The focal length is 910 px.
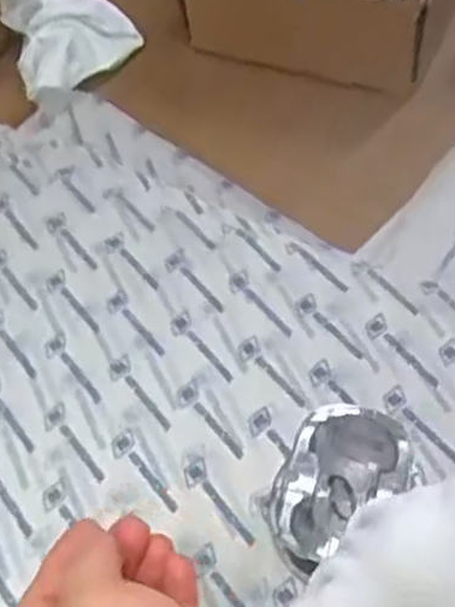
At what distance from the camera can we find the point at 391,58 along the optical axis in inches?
26.92

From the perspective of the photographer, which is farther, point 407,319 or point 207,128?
point 207,128

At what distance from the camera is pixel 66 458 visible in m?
0.53

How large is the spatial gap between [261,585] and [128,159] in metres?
0.33

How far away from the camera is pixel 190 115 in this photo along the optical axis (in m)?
0.75

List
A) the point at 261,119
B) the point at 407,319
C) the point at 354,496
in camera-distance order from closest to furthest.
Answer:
the point at 354,496 → the point at 407,319 → the point at 261,119

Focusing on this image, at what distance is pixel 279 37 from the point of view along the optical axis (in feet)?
2.26

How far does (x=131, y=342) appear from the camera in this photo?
1.845 ft

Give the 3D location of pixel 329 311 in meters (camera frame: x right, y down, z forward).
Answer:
(0.063, 0.005, 0.558)

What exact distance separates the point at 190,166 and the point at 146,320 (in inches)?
5.77

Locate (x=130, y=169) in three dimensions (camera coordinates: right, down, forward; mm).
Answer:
(-70, -97, 663)

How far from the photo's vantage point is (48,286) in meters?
0.60

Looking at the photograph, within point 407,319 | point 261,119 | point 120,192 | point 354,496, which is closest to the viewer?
point 354,496

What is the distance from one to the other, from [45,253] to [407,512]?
379mm

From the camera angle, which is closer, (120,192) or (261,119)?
(120,192)

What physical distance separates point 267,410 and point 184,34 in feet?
1.19

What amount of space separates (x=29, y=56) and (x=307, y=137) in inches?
9.48

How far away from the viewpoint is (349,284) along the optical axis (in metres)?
0.56

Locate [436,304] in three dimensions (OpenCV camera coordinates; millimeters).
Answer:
(128, 0, 551)

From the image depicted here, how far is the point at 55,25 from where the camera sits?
75.5 cm

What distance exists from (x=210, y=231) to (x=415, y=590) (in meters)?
0.37

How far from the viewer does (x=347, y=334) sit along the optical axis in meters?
0.55

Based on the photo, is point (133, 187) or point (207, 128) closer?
point (133, 187)
